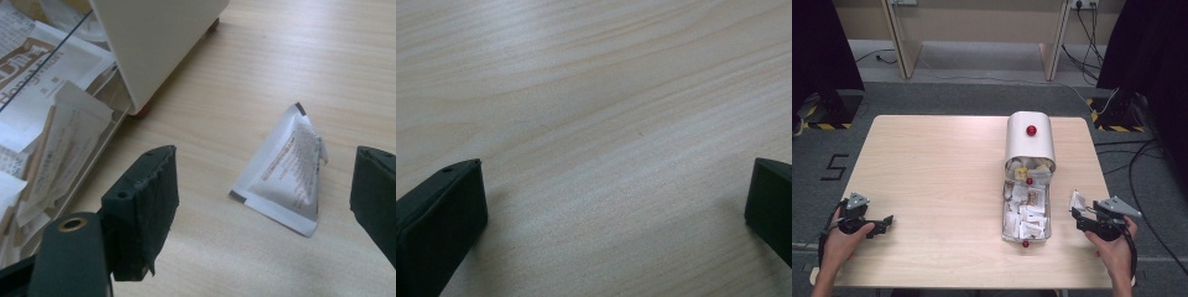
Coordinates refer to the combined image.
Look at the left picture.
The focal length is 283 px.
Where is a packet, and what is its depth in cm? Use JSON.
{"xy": [286, 173], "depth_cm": 15.5}
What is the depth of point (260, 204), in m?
0.153
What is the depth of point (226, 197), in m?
0.158
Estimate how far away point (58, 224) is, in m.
0.063
